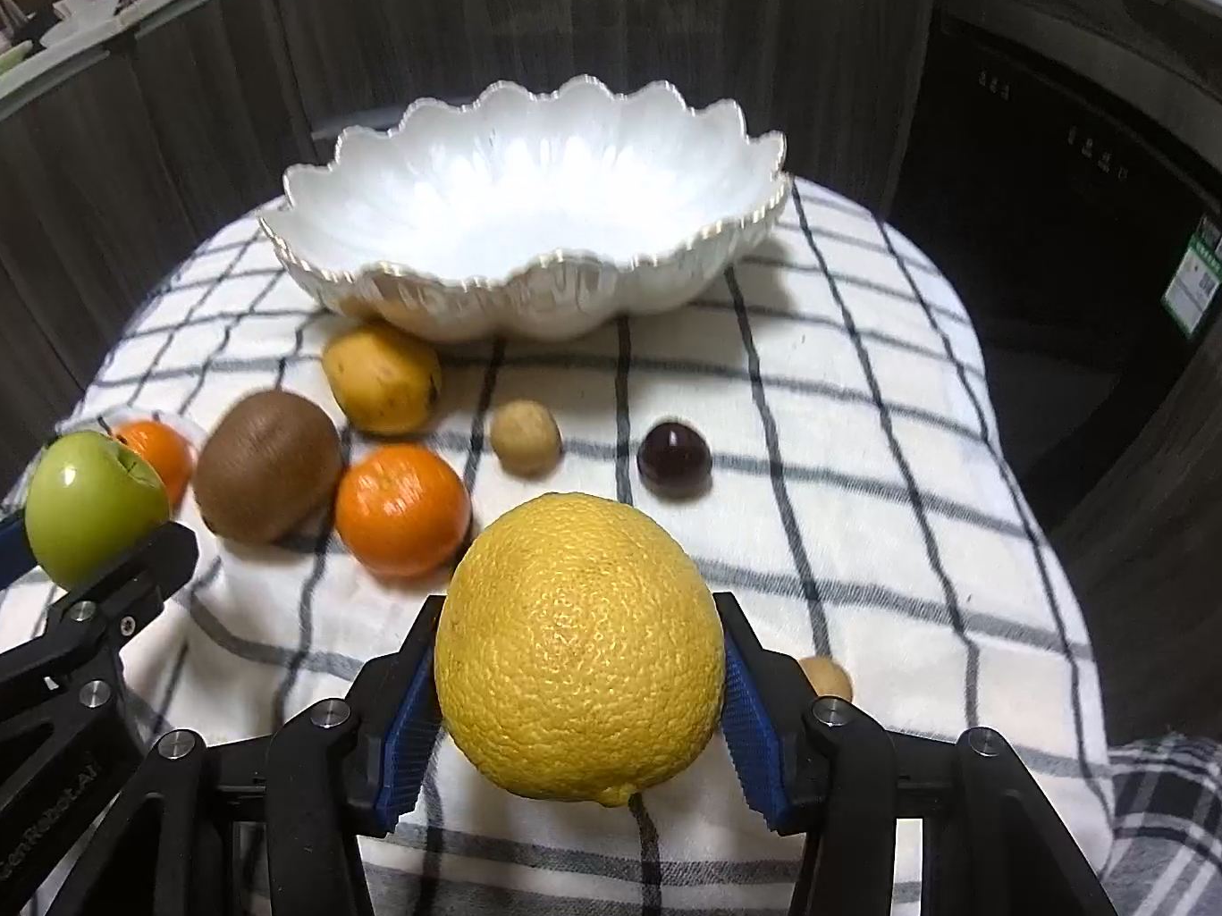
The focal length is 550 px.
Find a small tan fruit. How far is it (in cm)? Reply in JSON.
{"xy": [523, 428], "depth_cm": 20.5}
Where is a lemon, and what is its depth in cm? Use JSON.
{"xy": [577, 637], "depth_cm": 7.9}
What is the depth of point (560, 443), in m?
0.214
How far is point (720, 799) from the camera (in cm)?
13.7
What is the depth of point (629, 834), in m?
0.131
